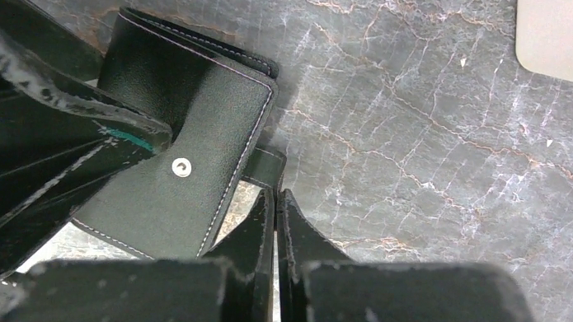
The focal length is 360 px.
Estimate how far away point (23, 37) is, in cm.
12.6
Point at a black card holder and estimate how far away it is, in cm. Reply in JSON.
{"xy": [200, 84], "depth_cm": 14.8}
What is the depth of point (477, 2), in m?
0.170
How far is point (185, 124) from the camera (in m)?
0.153
